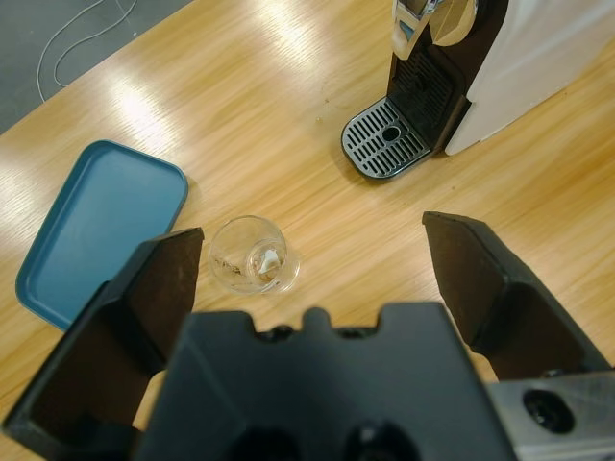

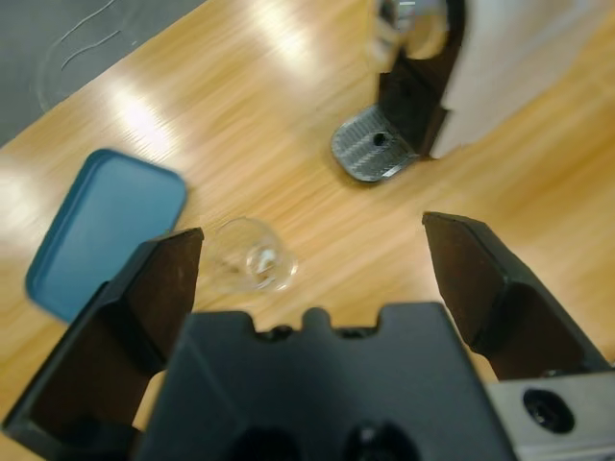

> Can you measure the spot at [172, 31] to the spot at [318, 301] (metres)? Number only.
0.466
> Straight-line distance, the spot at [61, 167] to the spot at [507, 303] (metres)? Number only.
0.561
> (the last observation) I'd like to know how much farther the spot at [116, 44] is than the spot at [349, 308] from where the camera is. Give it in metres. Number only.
1.115
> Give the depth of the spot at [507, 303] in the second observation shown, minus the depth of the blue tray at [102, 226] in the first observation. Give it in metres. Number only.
-0.296
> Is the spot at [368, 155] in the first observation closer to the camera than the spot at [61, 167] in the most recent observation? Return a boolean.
True
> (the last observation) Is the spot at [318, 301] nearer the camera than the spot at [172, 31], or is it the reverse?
spot at [318, 301]
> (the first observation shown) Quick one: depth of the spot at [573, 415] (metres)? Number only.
0.044
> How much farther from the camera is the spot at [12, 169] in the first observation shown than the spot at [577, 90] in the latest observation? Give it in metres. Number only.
0.070
